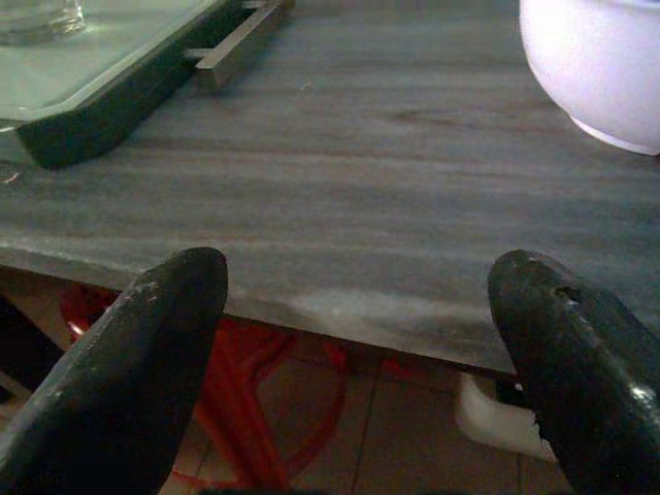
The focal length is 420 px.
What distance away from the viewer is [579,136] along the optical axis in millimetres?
172

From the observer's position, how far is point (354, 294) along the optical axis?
0.124 meters

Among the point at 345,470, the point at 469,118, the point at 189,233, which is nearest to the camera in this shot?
the point at 189,233

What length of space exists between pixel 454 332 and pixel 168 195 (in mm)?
115

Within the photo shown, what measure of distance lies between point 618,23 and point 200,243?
0.150 metres

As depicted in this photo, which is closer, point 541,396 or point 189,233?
point 541,396

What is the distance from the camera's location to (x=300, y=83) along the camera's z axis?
0.222 meters

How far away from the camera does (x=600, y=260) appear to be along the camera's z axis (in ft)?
0.413

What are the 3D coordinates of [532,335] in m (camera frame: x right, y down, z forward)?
(0.038, 0.017, 0.080)

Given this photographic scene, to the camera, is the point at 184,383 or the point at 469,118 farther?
the point at 469,118

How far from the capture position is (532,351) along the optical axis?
0.264 ft

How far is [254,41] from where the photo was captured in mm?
251

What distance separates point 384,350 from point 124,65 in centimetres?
18.5

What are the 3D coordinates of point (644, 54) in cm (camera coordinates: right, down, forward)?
(9.6, -6.0, 12.9)

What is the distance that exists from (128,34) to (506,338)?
0.834ft

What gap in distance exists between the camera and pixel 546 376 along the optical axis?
0.076 meters

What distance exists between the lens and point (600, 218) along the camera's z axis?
0.139 meters

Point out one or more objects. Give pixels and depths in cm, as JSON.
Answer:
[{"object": "lilac bowl", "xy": [597, 72], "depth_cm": 14.4}]
